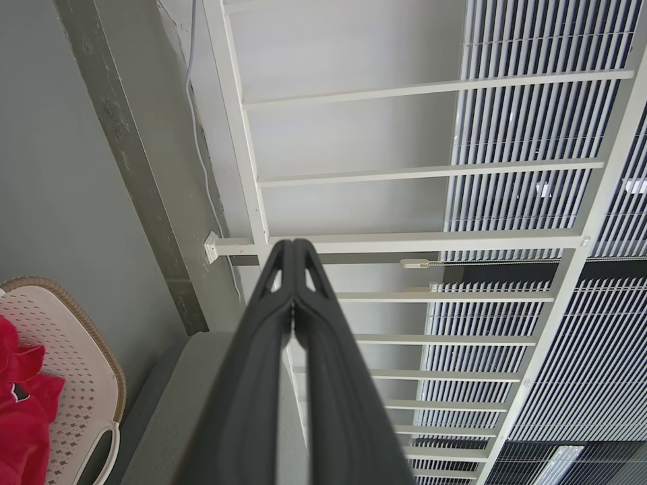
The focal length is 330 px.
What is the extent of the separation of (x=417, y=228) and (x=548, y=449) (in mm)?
1181

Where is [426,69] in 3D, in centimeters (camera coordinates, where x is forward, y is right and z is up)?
(89.6, 27.4, 46.2)

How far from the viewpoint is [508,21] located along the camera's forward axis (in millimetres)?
692

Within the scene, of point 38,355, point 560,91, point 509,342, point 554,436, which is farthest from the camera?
point 554,436

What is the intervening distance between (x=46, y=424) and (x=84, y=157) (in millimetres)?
448

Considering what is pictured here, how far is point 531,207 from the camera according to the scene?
91.8 cm

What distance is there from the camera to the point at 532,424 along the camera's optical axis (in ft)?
4.77

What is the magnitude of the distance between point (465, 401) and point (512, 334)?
369mm

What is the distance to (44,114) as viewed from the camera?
47.1cm

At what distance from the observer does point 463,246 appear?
918 millimetres

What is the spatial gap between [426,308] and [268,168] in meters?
0.68

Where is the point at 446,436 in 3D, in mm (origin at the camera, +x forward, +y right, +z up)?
(1430, 502, -800)

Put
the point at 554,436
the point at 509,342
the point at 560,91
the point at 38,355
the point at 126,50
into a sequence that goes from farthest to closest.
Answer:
1. the point at 554,436
2. the point at 509,342
3. the point at 560,91
4. the point at 126,50
5. the point at 38,355

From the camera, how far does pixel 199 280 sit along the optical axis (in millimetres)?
885

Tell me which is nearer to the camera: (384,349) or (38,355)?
(38,355)

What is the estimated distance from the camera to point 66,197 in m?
0.52

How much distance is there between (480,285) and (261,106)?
848mm

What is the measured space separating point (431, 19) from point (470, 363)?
3.568 ft

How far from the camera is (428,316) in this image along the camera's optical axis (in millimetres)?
1125

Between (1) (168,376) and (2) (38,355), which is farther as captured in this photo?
(1) (168,376)

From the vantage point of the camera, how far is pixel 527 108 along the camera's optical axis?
30.38 inches

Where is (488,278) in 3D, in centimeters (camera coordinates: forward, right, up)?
(108.4, 50.5, -11.0)
